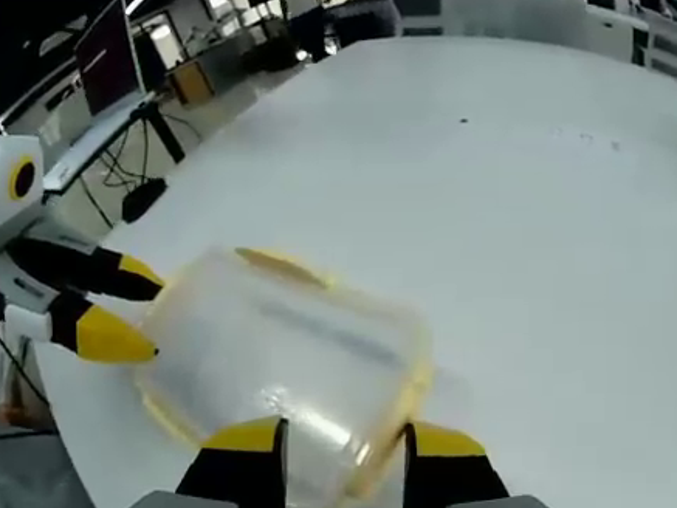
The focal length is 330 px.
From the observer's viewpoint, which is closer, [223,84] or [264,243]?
[264,243]

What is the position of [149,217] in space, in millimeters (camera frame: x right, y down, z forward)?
(-300, -63, 459)

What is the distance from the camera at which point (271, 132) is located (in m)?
0.518

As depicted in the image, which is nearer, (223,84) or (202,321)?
(202,321)

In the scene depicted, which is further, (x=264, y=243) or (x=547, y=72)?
(x=547, y=72)

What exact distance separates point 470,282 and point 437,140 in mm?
212

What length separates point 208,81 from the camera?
4198mm

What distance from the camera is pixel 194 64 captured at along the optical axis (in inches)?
156.50

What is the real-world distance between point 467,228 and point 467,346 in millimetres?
107

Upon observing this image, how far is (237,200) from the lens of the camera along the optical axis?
39.5 centimetres

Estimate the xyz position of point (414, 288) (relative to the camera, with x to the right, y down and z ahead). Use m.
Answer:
(0.056, 0.025, 0.236)

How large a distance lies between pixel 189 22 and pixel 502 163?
19.988ft

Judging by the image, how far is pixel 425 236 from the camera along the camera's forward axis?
0.877 ft

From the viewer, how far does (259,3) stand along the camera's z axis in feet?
11.816

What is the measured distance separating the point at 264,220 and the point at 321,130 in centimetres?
19.7

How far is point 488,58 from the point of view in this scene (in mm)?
564

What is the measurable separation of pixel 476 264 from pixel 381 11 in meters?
4.329

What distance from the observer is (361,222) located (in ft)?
0.987

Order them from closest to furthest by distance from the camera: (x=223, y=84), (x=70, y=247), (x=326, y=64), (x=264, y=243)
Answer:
(x=70, y=247) < (x=264, y=243) < (x=326, y=64) < (x=223, y=84)

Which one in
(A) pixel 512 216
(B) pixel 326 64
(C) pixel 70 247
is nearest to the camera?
(C) pixel 70 247

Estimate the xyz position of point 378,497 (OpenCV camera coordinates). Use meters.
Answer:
(0.023, 0.136, 0.146)

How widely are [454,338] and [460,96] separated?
0.397m

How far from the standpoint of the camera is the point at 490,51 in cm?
59.6
